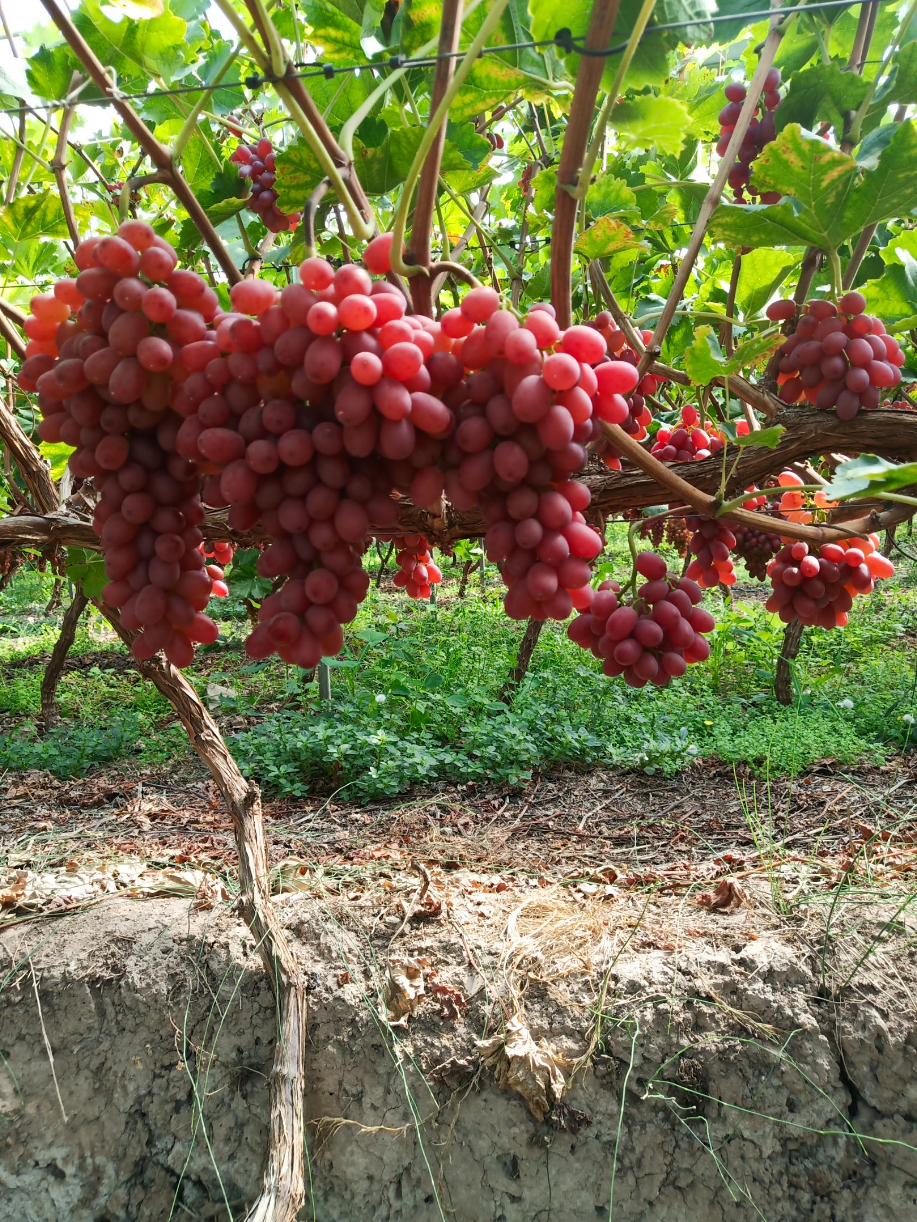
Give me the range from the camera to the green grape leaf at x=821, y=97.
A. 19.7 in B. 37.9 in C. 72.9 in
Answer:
B
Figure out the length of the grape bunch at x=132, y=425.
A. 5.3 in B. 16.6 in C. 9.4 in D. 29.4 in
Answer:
C
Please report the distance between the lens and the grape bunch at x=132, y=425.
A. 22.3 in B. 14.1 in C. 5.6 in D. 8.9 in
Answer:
A
